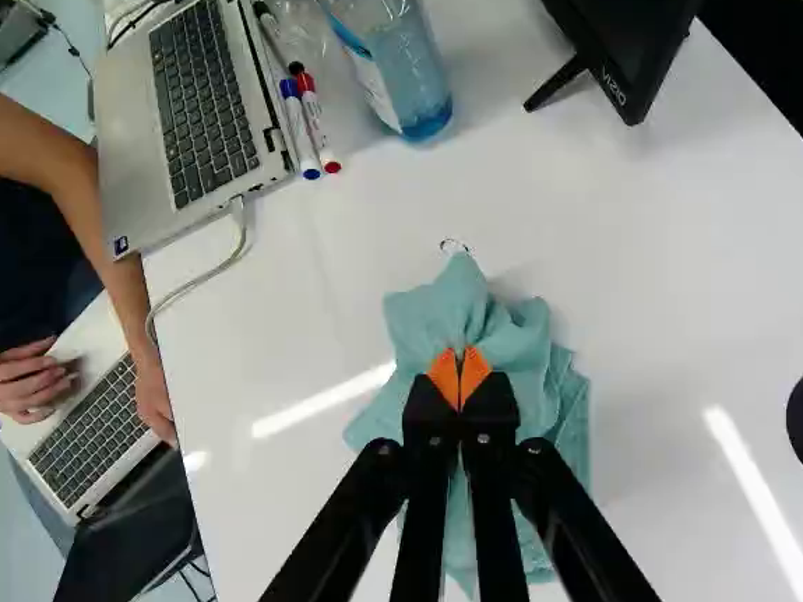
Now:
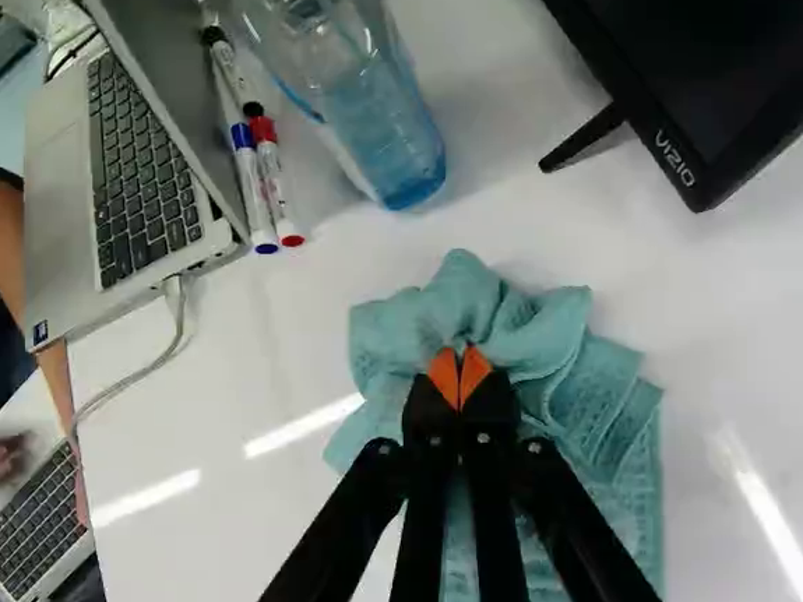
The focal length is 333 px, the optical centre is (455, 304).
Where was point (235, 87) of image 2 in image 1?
[281, 49]
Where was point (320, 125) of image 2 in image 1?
[367, 60]
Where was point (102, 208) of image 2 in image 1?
[172, 147]
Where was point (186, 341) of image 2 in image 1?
[248, 247]
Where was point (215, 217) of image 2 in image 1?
[270, 150]
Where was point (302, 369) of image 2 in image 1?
[341, 262]
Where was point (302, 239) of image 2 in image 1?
[340, 166]
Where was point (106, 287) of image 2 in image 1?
[180, 207]
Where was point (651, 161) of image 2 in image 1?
[608, 100]
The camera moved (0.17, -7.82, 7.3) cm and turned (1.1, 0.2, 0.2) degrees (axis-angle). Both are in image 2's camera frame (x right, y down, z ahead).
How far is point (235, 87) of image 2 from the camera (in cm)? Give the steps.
Match in image 1: (281, 49)
Lens distortion: small
With the camera's turn undone = (281, 49) rotated by (-1.1, -0.2, -0.2) degrees = (281, 59)
Disparity in x = 281 - 235 = 46 px
Pixels from centre = 281 - 455 = -174 px
Depth = (focal length * move right - pixels from centre * move ahead) / disparity = (333 * 0.17 - (-174) * 7.3) / 46 = (56.61 - (-1270.2)) / 46 = 1326.81 / 46 = 28.8 cm
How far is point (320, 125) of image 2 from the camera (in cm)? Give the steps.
Match in image 1: (367, 60)
Lens distortion: small
With the camera's turn undone = (367, 60) rotated by (-1.1, -0.2, -0.2) degrees = (366, 70)
Disparity in y = 70 - 125 = -55 px
Pixels from centre = 70 - 304 = -234 px
Depth = (focal length * move down - pixels from centre * move ahead) / disparity = (333 * (-7.82) - (-234) * 7.3) / (-55) = (-2604.06 - (-1708.2)) / (-55) = -895.86 / (-55) = 16.3 cm
